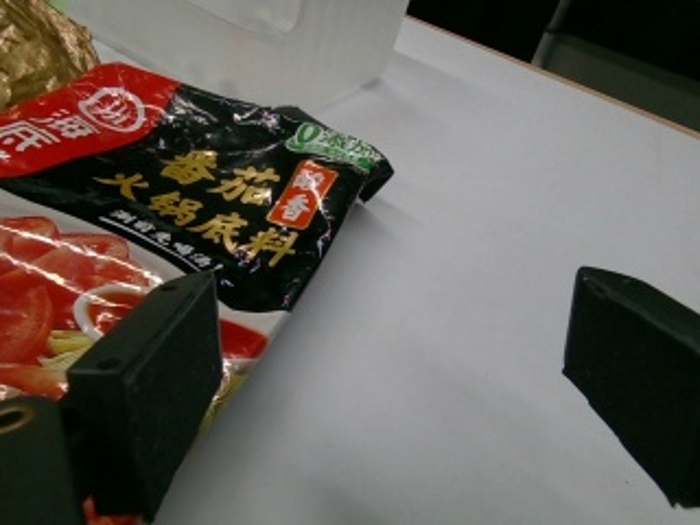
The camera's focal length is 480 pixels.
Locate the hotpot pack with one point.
(110, 208)
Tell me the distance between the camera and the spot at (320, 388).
156 mm
